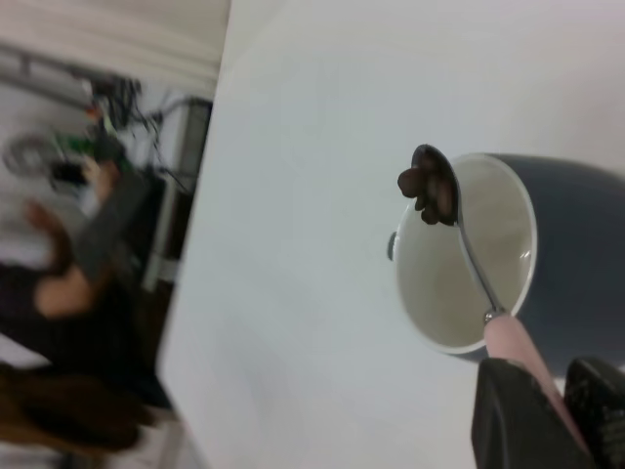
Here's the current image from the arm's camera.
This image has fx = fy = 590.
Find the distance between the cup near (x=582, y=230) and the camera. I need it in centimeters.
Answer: Estimated at 21 cm.
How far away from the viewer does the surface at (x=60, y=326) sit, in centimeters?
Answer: The surface at (x=60, y=326) sits about 148 cm away.
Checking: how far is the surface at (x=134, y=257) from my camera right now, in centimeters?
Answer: Close to 130 cm.
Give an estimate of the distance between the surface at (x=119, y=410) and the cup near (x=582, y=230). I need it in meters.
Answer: 1.45 m
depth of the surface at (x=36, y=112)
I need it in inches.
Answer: Around 100 in.
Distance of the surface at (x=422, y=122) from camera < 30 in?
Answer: Yes.
